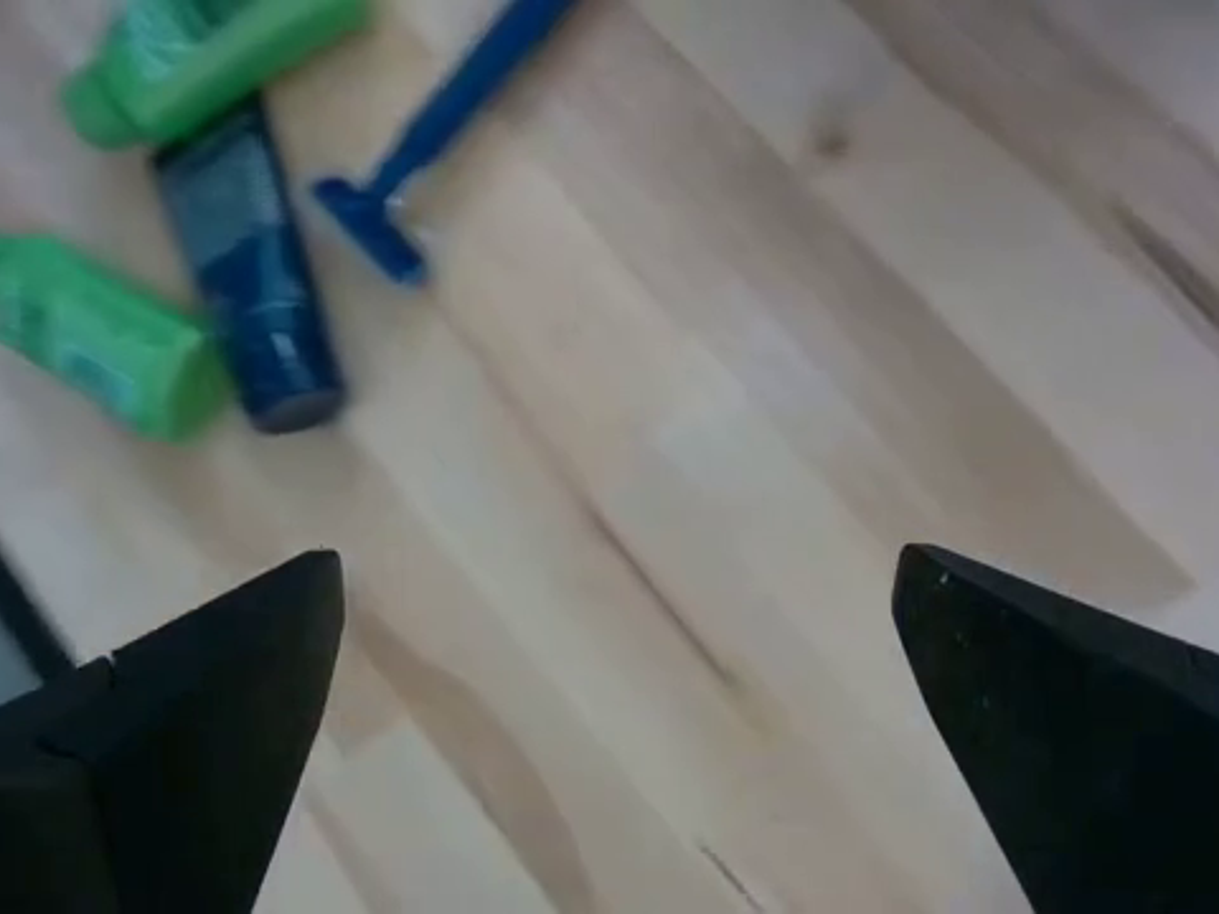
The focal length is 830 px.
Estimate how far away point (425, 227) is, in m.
0.228
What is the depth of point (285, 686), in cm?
8.8
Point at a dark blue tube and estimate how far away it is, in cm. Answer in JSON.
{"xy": [222, 178], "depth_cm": 23.5}
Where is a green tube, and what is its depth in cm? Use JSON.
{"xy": [92, 328], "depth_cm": 23.7}
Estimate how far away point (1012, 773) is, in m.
0.092
